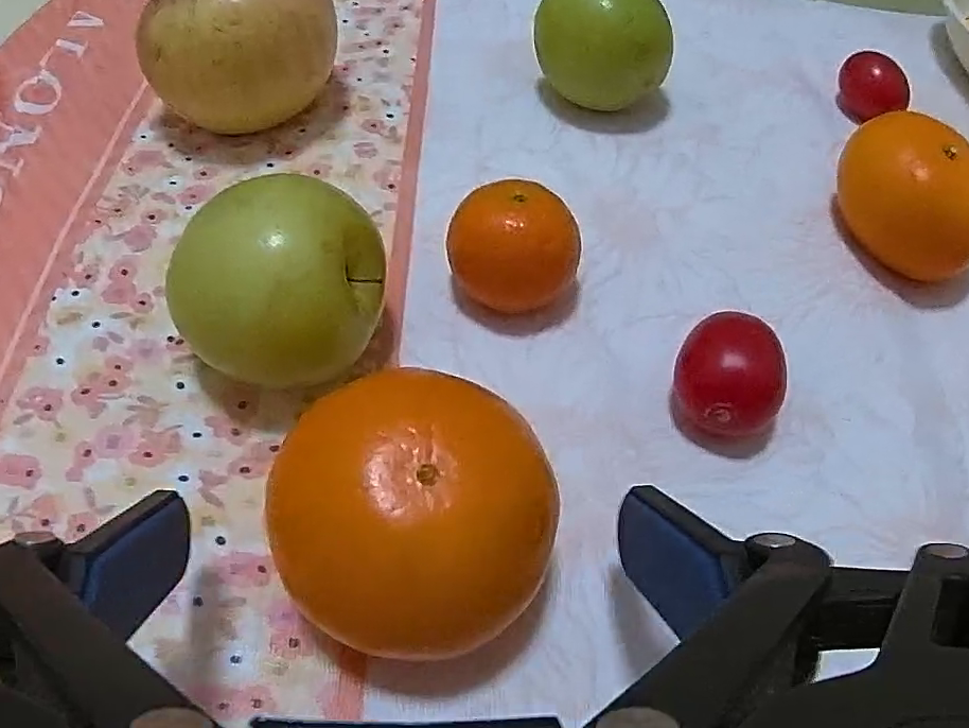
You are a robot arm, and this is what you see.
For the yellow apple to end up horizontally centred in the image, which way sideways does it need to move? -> right
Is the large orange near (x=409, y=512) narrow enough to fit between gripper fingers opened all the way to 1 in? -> no
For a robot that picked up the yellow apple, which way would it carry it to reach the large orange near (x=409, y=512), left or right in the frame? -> right
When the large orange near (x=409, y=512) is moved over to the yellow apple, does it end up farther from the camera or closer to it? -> farther
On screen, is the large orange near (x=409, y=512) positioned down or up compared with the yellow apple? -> down
